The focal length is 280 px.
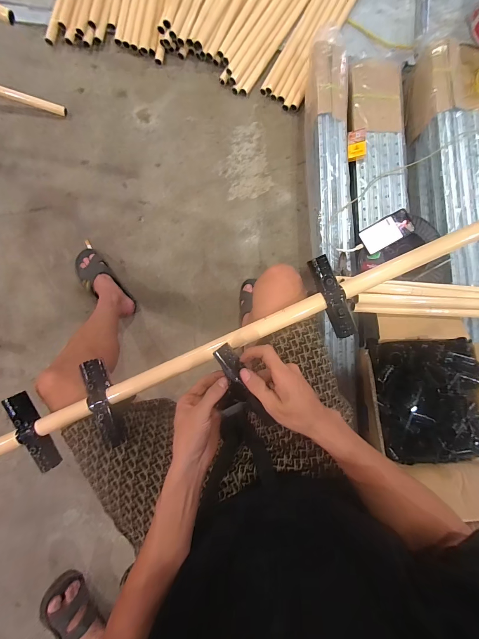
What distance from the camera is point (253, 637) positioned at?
0.314m

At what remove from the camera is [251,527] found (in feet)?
1.252

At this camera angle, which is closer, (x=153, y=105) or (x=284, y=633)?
(x=284, y=633)

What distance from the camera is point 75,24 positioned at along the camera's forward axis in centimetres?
98.9

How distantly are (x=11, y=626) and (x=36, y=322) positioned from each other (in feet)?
2.817

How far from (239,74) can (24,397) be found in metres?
1.161

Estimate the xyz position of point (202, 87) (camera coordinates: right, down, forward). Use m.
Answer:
(-0.124, -0.805, 1.007)

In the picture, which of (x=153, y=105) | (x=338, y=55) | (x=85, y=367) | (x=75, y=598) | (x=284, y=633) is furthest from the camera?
(x=153, y=105)

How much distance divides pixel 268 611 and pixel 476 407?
0.711 meters

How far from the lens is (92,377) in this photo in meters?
0.452

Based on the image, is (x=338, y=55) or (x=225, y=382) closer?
(x=225, y=382)

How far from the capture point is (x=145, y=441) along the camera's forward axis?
474 mm

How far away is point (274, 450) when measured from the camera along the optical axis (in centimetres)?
44.6

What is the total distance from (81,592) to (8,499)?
0.337 meters

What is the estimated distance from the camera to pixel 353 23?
1068 mm

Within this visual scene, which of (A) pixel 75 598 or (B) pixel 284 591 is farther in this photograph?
(A) pixel 75 598

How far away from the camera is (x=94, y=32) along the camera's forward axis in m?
1.002

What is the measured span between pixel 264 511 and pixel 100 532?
2.388 feet

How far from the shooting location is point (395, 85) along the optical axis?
0.915 m

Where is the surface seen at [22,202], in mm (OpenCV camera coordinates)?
(-713, -383, 972)

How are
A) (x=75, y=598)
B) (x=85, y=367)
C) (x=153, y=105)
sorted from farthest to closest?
(x=153, y=105) > (x=75, y=598) > (x=85, y=367)

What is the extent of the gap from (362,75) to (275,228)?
558 millimetres

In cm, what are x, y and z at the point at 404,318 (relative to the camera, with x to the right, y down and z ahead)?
(45.6, -0.1, 76.4)
